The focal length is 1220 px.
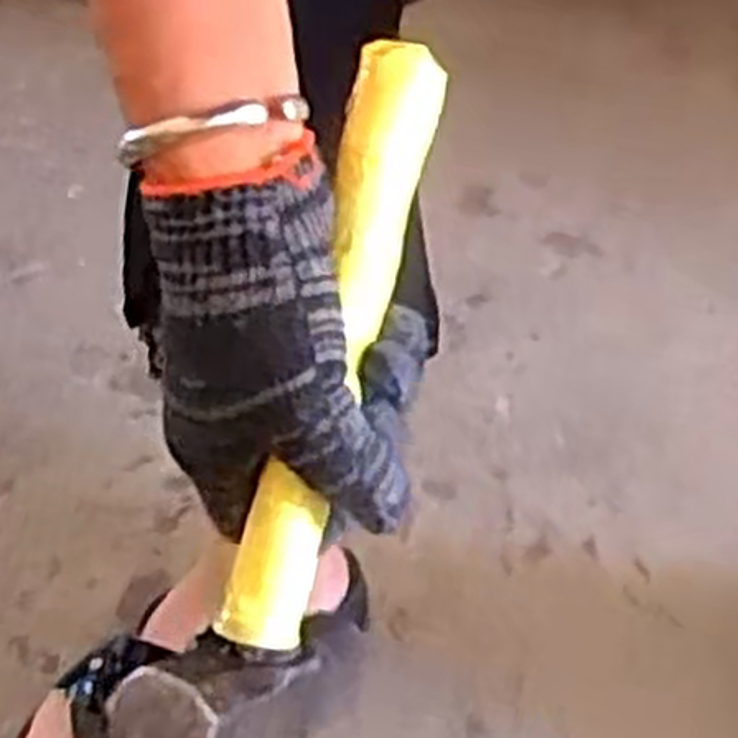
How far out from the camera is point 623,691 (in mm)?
751

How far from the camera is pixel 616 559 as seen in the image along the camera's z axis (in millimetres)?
815

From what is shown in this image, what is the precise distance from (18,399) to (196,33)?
0.680 metres

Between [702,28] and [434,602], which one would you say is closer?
[434,602]

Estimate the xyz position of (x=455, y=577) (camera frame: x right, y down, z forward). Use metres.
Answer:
(0.057, 0.136, 0.805)

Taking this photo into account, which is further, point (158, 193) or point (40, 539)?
point (40, 539)

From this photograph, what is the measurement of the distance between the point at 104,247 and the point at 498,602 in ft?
1.694

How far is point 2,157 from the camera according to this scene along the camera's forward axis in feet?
4.206

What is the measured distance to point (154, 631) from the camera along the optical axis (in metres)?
0.725

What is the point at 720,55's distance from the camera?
117.8 cm

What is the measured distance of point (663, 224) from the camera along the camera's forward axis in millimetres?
1131

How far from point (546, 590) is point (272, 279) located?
0.495 meters

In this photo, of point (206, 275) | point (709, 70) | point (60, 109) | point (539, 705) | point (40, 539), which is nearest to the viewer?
point (206, 275)

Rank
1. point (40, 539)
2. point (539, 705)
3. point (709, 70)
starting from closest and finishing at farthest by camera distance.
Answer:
point (539, 705)
point (40, 539)
point (709, 70)

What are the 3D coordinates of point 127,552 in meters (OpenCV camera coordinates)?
(-0.166, 0.126, 0.860)

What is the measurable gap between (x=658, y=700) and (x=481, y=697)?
0.108 metres

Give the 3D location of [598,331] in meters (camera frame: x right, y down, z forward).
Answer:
(0.183, -0.030, 0.964)

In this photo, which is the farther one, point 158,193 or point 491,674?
point 491,674

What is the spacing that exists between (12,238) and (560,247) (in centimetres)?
50.3

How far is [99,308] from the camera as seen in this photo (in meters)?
1.044

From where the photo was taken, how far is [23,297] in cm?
108.4

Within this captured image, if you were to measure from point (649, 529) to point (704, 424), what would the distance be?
0.106 metres

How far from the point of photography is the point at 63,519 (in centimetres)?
88.8
